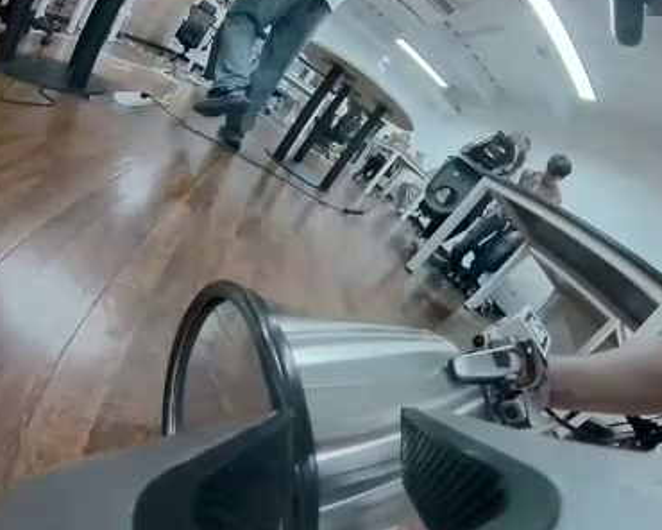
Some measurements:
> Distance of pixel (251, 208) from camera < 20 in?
No
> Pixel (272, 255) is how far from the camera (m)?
The distance from the camera to pixel (272, 255) is 0.730 m.
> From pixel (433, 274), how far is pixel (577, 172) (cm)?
The segment joining pixel (433, 274) and pixel (577, 172) has a length of 222.2 cm.
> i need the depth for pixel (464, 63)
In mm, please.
The z-distance from the camera to pixel (464, 63) is 3512 mm.
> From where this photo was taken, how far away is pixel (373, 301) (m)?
The distance between the lens and pixel (373, 301) is 0.862 m.
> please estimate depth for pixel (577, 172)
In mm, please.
Measured from the camera, pixel (577, 172) is 2158 mm away.
